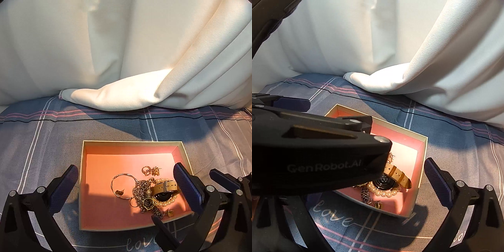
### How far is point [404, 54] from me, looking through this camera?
~9.5 inches.

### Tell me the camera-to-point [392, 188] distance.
~7.2 inches.

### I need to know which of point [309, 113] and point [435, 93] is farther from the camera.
Point [309, 113].

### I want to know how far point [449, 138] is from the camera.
~10.3 inches.

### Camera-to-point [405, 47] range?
~8.9 inches.

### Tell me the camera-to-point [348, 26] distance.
~8.8 inches.

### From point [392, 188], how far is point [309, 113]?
~11.1 inches.

